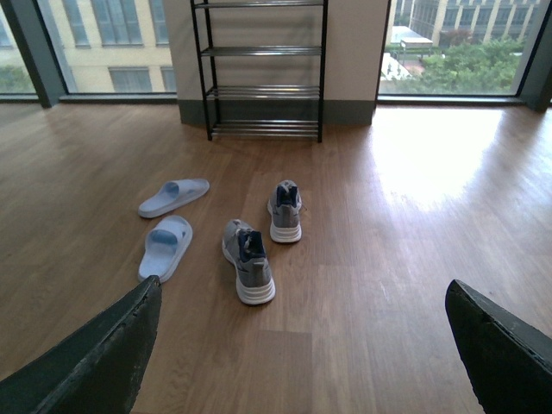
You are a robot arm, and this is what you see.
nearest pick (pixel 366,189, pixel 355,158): pixel 366,189
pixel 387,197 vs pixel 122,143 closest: pixel 387,197
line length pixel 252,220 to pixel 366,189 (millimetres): 418
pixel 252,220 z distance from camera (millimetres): 1016
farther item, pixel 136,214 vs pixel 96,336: pixel 136,214
